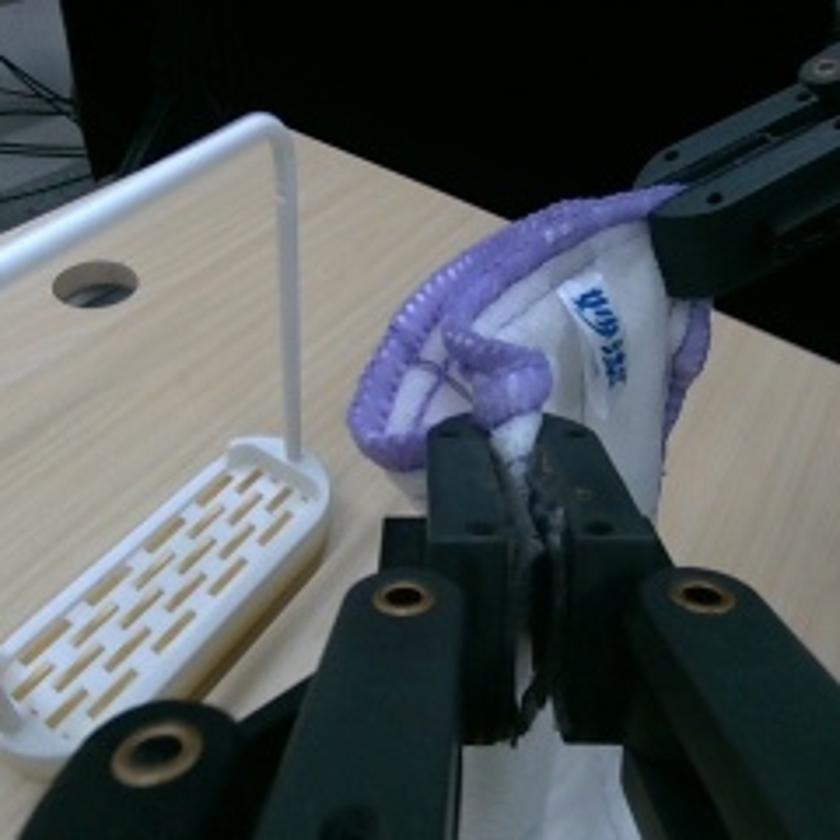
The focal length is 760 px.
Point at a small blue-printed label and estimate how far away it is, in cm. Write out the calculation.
Position in the image: (586, 295)
Opposite edges: (582, 279), (612, 394)
Span in the image = sqrt((612 - 582)^2 + (394 - 279)^2) = 119 px
True span: about 2.0 cm
Depth = focal length * true span / span in the image = 760 * 2.0 / 119 = 12.8 cm
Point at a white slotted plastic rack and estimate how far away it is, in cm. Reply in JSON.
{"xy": [131, 635], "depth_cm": 30.0}
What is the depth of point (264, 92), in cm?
133.6
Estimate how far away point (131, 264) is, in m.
0.48
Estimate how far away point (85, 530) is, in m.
0.34
